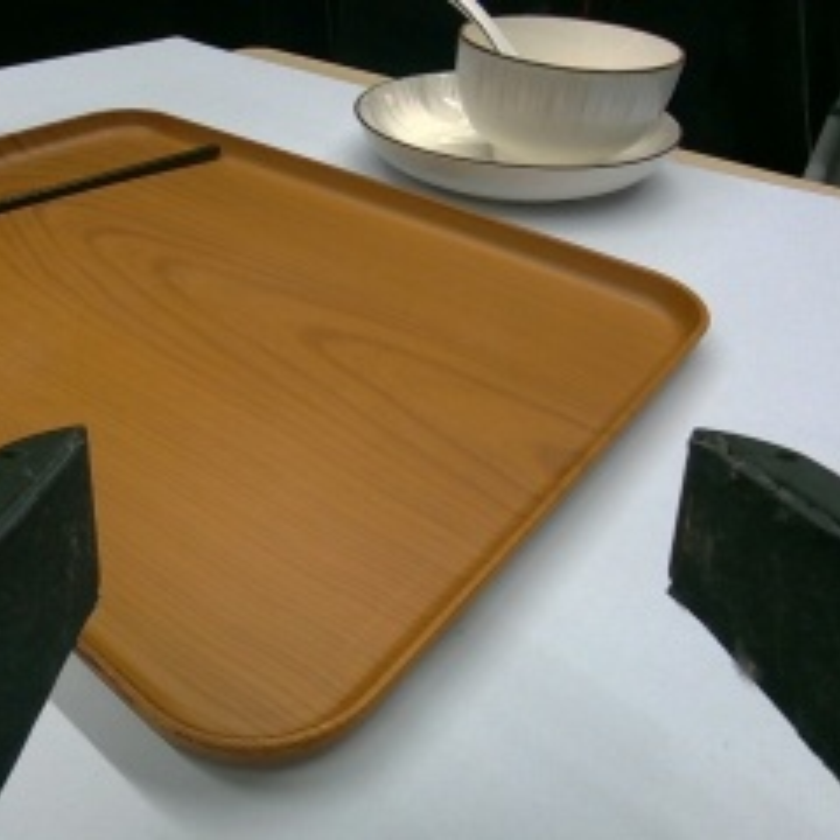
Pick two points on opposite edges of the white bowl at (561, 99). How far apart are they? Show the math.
Physical size: about 10.2 cm
Edges: (461, 82), (667, 99)
Size in pixels = sqrt((667 - 461)^2 + (99 - 82)^2) = 207 px
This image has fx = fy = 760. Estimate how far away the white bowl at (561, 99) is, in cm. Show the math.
Depth = focal length * physical size / size in pixels = 760 * 10.2 / 207 = 37.4 cm
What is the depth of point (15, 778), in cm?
15.6
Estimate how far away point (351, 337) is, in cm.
29.1
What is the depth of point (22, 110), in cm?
52.2
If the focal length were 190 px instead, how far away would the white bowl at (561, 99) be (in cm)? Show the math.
Depth = focal length * physical size / size in pixels = 190 * 10.2 / 207 = 9.4 cm
